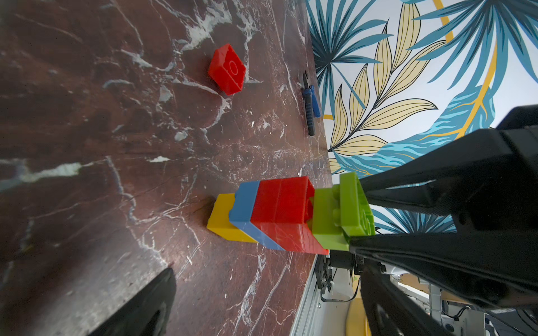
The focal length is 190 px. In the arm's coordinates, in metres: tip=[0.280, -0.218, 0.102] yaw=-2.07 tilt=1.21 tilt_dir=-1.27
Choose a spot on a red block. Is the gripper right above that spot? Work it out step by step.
Red block: pixel (227, 67)
Where the gripper would land: (162, 259)
Gap right in the picture ≈ 0.028 m
Gap up in the picture ≈ 0.166 m
Picture right, in the arm's axes = (cos(yaw), sin(yaw)) = (cos(-2.07), sin(-2.07)) = (-0.479, -0.878)
Picture up, in the arm's axes = (-sin(yaw), cos(yaw)) = (0.878, -0.479)
Move = gap right × picture right + gap up × picture up = 0.028 × (-0.479, -0.878) + 0.166 × (0.878, -0.479) = (0.132, -0.104) m
Target = tip + move = (0.280, -0.218) + (0.132, -0.104) = (0.412, -0.322) m
Length of the move = √(0.132² + (-0.104)²) = 0.168 m
Lined up (within 0.02 m)? 0.168 ≥ 0.02, so no
